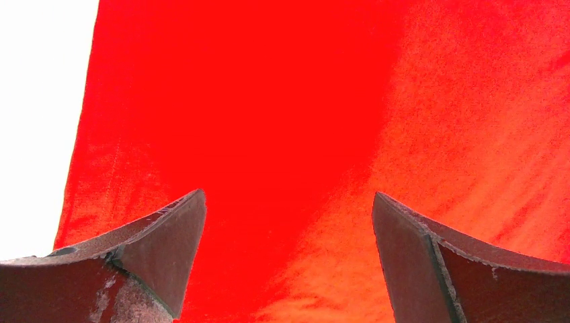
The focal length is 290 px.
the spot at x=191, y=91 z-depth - 18.2 centimeters
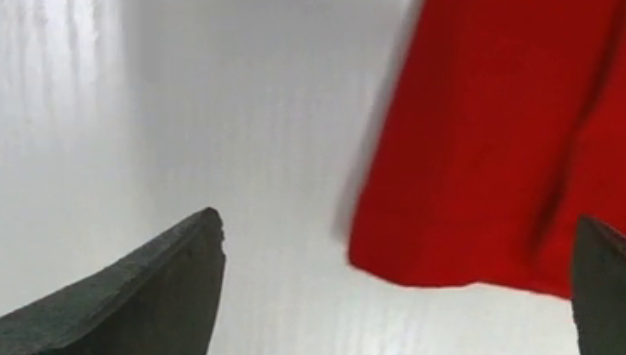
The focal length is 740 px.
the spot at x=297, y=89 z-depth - 19.3 centimeters
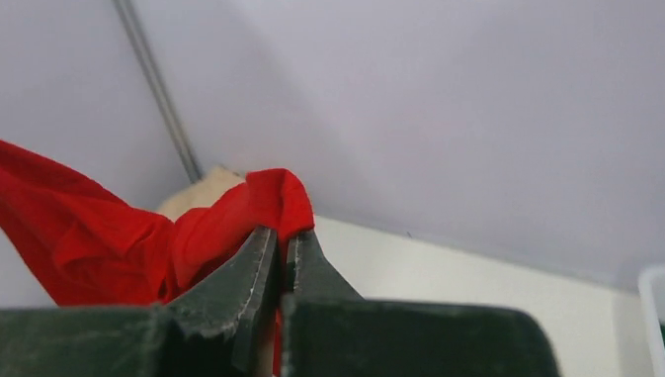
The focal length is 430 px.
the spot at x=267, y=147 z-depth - 90.2 centimeters
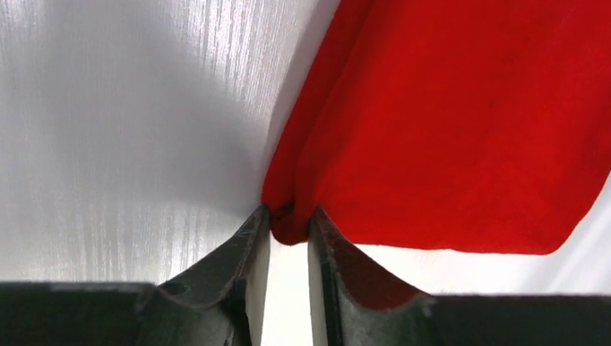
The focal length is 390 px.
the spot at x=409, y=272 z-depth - 23.4 centimeters
